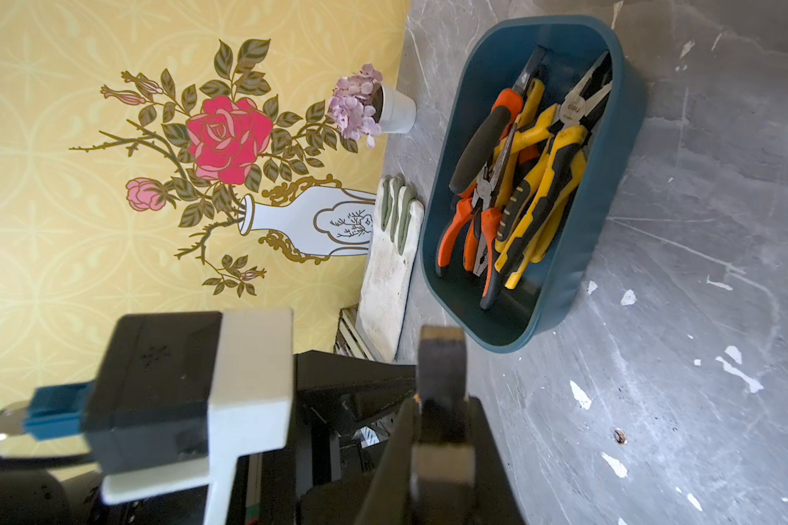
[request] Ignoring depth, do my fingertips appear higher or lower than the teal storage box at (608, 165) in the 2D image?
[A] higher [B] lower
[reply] B
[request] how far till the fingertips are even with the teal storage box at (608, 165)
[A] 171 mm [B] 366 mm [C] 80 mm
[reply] A
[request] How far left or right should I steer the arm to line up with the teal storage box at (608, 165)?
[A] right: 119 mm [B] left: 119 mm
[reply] A
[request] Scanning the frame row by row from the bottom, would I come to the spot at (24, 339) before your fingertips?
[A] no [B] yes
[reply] A
